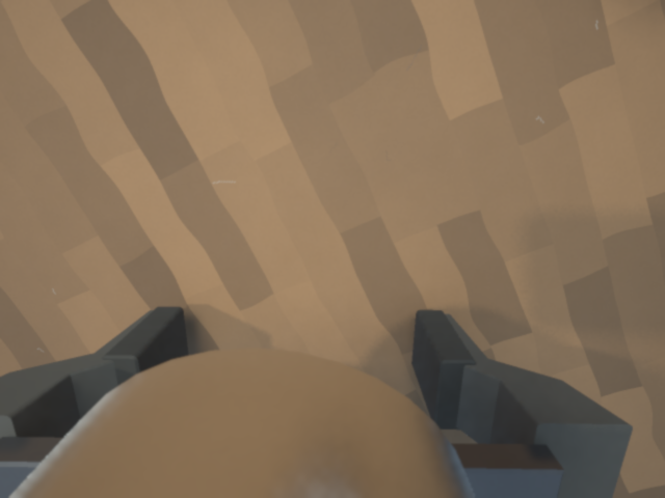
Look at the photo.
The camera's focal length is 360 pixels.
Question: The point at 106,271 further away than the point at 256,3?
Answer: Yes

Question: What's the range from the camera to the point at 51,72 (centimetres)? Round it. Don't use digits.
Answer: Ten centimetres

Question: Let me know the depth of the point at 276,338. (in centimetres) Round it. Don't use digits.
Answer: Twelve centimetres

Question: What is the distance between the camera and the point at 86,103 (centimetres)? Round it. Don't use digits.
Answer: Ten centimetres

